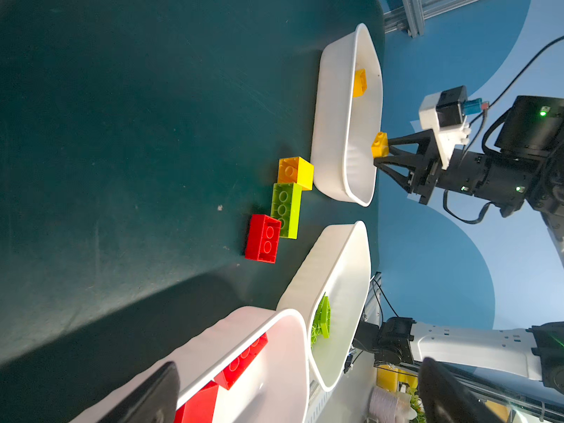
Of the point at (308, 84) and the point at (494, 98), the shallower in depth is the point at (308, 84).
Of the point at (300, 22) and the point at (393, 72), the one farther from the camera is the point at (393, 72).
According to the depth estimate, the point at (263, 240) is 10.6 inches from the camera.
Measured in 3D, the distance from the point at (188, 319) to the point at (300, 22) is 14.6 inches.
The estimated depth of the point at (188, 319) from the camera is 8.5 inches.
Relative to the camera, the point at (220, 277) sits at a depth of 9.5 inches.
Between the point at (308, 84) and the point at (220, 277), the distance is 11.2 inches.
